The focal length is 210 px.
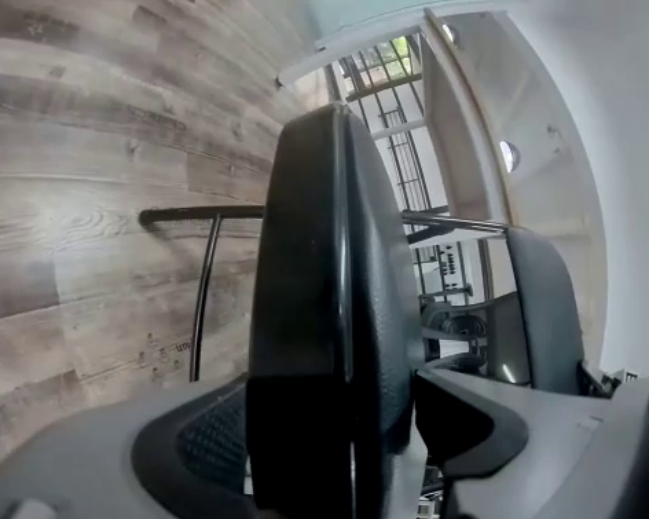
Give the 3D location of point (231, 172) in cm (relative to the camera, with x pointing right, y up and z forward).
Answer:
(-26.7, 25.0, 55.4)

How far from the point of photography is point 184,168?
0.423 m

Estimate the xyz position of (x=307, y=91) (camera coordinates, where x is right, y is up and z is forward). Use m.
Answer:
(-0.129, 1.137, 1.202)

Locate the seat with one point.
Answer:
(327, 269)

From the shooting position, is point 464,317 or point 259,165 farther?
point 464,317

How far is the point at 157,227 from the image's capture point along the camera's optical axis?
0.355 m

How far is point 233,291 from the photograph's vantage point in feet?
1.618

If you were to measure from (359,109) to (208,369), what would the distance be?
2426 mm

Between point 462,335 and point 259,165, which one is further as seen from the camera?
point 462,335

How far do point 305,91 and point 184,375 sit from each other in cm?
158.9

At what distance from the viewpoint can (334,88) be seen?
1.835 meters

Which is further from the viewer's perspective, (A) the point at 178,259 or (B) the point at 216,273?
(B) the point at 216,273

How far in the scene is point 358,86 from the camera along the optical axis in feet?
6.087

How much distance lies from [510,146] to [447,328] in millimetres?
3441

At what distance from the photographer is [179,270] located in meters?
0.382

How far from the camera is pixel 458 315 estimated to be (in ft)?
3.331

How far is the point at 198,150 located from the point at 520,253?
0.782 meters

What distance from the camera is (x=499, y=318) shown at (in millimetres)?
858
